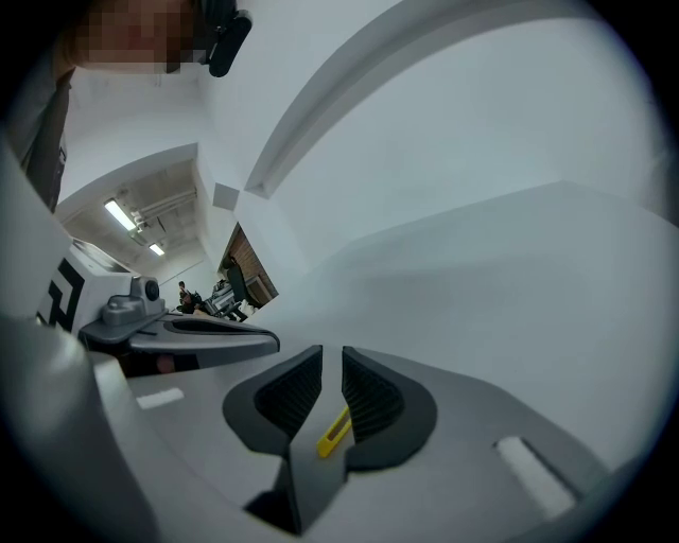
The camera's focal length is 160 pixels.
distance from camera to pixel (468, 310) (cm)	14.6
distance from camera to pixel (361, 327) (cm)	22.0
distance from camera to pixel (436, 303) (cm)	18.2
